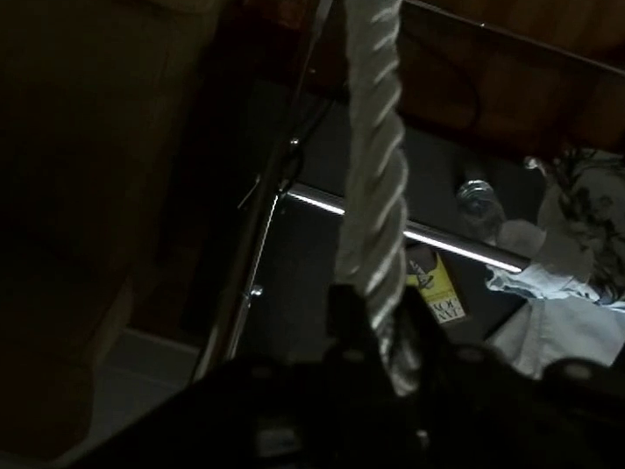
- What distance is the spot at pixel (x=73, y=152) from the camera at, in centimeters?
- 112.0 cm.
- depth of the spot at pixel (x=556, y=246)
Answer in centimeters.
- 76.4 cm.
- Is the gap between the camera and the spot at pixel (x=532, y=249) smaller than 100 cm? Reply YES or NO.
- YES.
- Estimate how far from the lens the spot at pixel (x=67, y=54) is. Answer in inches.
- 40.8 in.
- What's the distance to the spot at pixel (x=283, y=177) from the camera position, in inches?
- 27.9 in.
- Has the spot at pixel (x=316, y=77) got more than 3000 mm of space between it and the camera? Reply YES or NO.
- NO.
